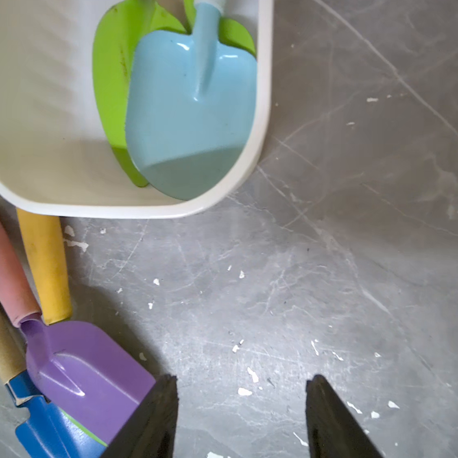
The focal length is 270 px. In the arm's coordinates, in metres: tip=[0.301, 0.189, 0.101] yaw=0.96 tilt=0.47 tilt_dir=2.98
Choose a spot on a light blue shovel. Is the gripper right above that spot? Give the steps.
Light blue shovel: at (192, 111)
Where the gripper would land: (267, 307)
Gap right in the image ≈ -0.046 m
Gap up in the image ≈ 0.118 m
Image right, in the arm's axes = (cos(yaw), sin(yaw)) = (cos(0.96), sin(0.96)) = (0.574, 0.819)
Image up, in the arm's axes = (-sin(yaw), cos(yaw)) = (-0.819, 0.574)
Move = gap right × image right + gap up × image up = -0.046 × (0.574, 0.819) + 0.118 × (-0.819, 0.574) = (-0.123, 0.030) m
Goal = tip + move = (0.301, 0.189) + (-0.123, 0.030) = (0.178, 0.219) m
Distance to move = √((-0.123)² + 0.030²) = 0.127 m
Lined up (within 0.02 m)? 0.127 ≥ 0.02, so no
